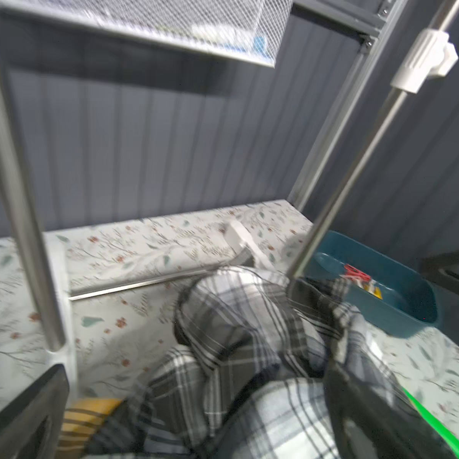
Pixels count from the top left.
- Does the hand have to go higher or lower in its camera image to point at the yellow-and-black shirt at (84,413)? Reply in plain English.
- In the wrist camera image, pointing straight at the yellow-and-black shirt at (84,413) requires the gripper to move down.
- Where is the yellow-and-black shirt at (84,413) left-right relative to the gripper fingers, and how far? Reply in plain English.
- To be in line with the yellow-and-black shirt at (84,413), the fingertips should slide 9.6 cm to the left.
